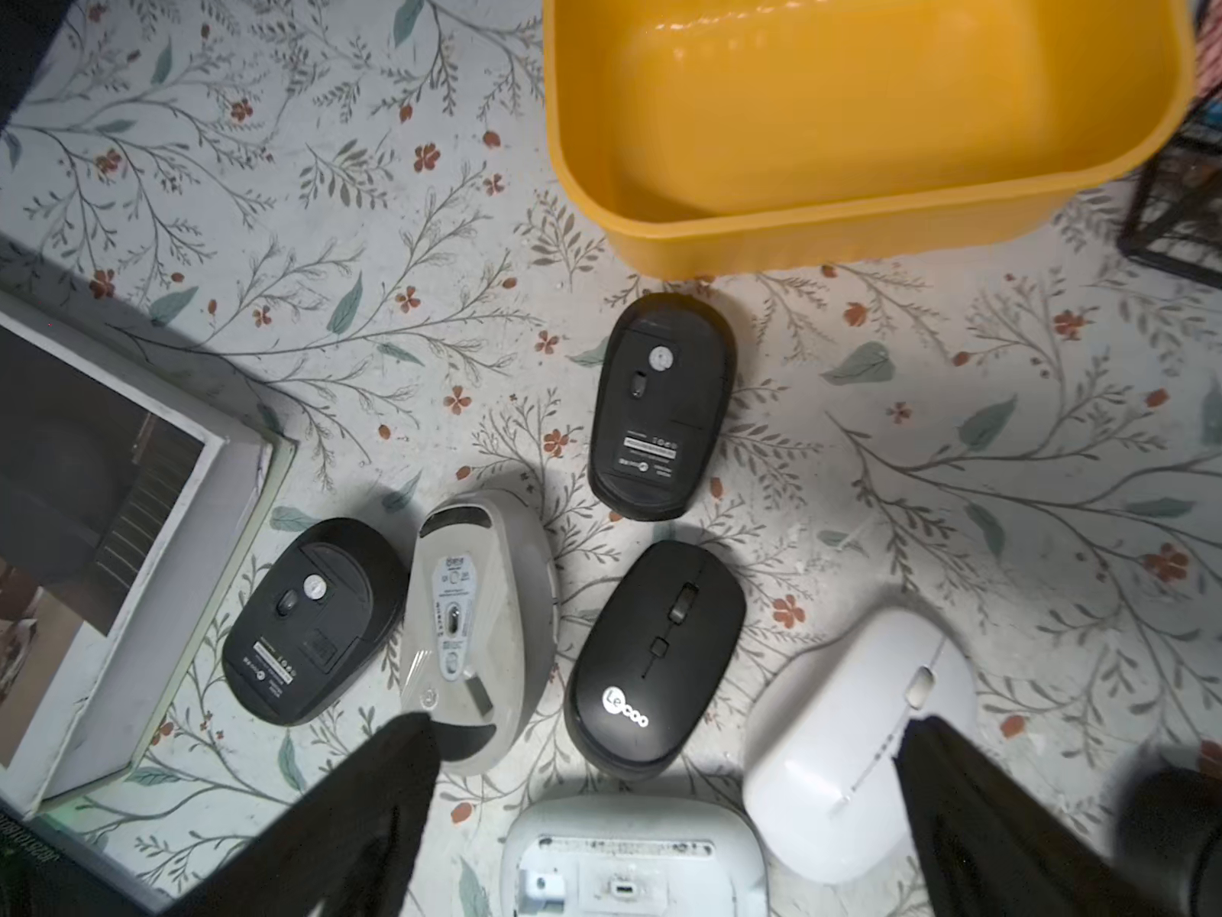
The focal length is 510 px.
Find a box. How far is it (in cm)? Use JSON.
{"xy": [859, 119], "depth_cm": 26.5}
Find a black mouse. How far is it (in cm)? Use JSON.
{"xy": [657, 658], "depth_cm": 21.7}
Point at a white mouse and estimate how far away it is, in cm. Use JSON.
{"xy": [859, 747], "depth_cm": 20.2}
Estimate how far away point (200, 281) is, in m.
0.300
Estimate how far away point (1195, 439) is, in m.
0.230
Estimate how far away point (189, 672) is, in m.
0.267
